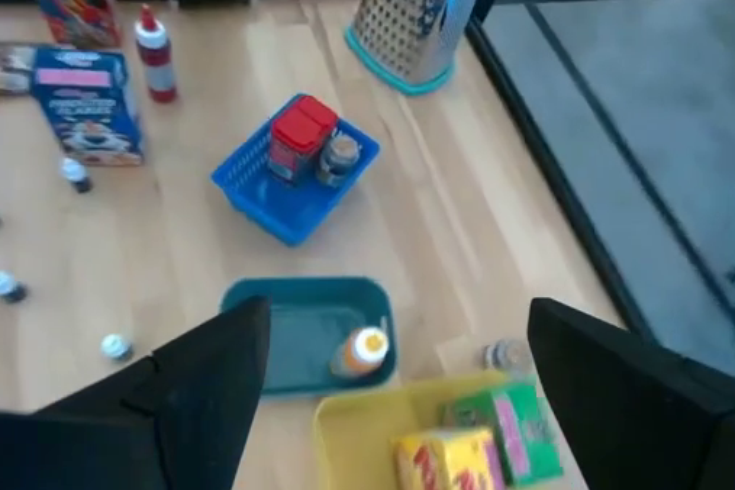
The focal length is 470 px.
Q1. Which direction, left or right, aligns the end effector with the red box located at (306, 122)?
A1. Left, that's it.

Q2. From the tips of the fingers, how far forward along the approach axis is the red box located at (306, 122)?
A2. About 15.6 in along the axis.

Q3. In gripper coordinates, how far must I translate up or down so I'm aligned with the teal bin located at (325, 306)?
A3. It's 7.1 in down in the gripper's frame.

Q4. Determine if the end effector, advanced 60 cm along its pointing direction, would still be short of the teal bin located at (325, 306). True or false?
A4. False

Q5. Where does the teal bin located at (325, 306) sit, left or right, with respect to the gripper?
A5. left

